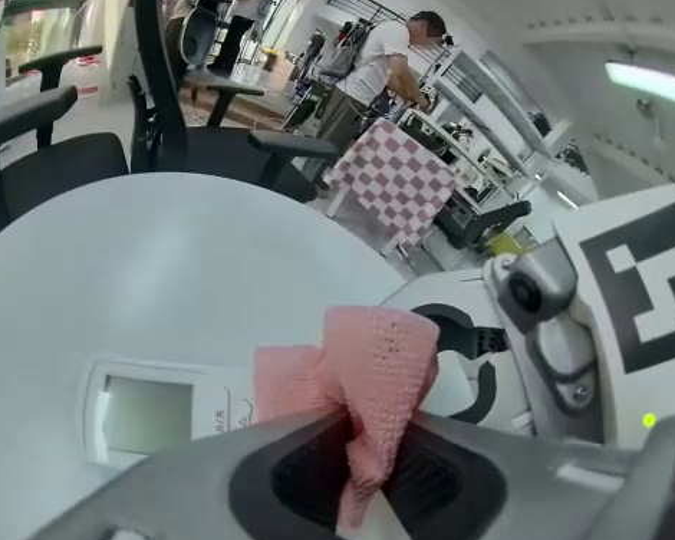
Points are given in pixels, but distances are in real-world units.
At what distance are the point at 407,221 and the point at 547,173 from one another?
10.623 feet

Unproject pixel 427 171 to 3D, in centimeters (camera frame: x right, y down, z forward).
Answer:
(52.0, -60.4, 120.6)

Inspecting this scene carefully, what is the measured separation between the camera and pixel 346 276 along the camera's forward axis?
0.228 metres

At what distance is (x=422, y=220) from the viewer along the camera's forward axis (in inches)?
53.36

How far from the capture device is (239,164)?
66.5cm

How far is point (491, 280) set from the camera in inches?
3.66

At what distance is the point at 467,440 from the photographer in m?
0.045

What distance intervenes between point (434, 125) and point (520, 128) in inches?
60.39

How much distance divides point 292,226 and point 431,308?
0.176m

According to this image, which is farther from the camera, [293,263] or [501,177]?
[501,177]

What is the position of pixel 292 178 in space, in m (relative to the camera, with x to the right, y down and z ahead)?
(-0.161, -0.323, 0.757)

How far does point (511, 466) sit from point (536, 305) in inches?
2.29

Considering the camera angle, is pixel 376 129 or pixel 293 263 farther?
pixel 376 129

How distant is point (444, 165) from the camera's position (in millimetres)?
1156

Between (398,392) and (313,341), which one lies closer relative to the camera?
(398,392)

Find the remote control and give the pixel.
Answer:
[154,412]

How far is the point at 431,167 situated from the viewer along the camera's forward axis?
1185 millimetres

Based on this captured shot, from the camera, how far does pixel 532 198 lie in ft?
8.990
